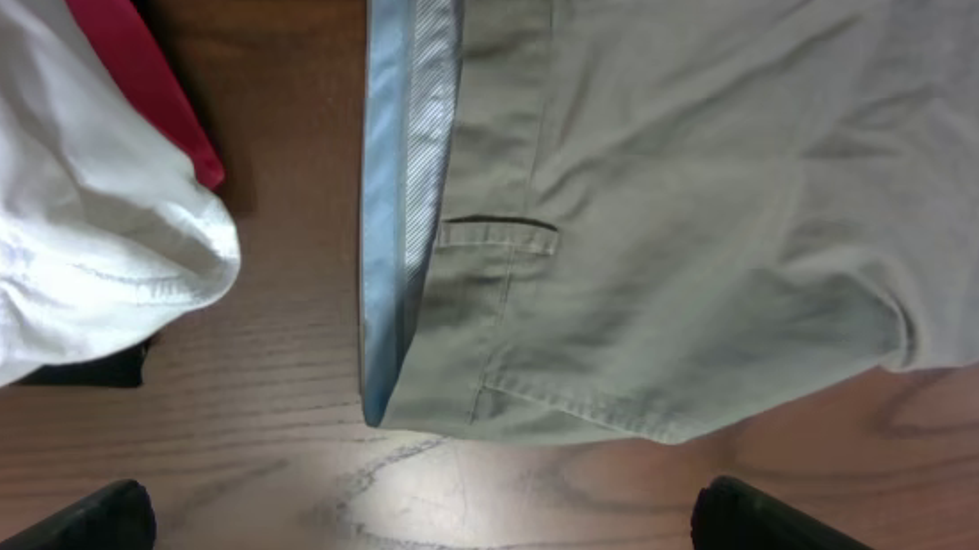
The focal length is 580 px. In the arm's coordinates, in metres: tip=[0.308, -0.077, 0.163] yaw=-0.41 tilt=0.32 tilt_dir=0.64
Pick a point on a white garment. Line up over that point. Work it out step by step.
White garment: at (43, 235)
Where the gripper would land: (361, 308)
Gap right in the picture ~ -0.086 m
Gap up in the picture ~ 0.040 m
Picture right, in the arm's axes = (cos(yaw), sin(yaw)) = (cos(-0.41), sin(-0.41)) = (0.917, -0.399)
Picture up, in the arm's axes = (-sin(yaw), cos(yaw)) = (0.399, 0.917)
Move = gap right * picture right + gap up * picture up = -0.086 * (0.917, -0.399) + 0.040 * (0.399, 0.917) = (-0.063, 0.071) m
New position = tip + move = (0.308, -0.077) + (-0.063, 0.071) = (0.245, -0.006) m
Distance to move = sqrt((-0.063)**2 + 0.071**2) = 0.095 m
Lined up before the move (within 0.02 m)? 0.095 >= 0.02, so no
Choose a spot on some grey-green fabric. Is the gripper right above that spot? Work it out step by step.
Grey-green fabric: at (712, 241)
Where the gripper would land: (361, 308)
Gap right in the picture ~ 0.172 m
Gap up in the picture ~ 0.032 m
Picture right, in the arm's axes = (cos(yaw), sin(yaw)) = (cos(-0.41), sin(-0.41)) = (0.917, -0.399)
Picture up, in the arm's axes = (-sin(yaw), cos(yaw)) = (0.399, 0.917)
Move = gap right * picture right + gap up * picture up = 0.172 * (0.917, -0.399) + 0.032 * (0.399, 0.917) = (0.170, -0.039) m
New position = tip + move = (0.308, -0.077) + (0.170, -0.039) = (0.478, -0.116) m
Distance to move = sqrt(0.170**2 + (-0.039)**2) = 0.174 m
Lined up (within 0.02 m)? 0.174 >= 0.02, so no
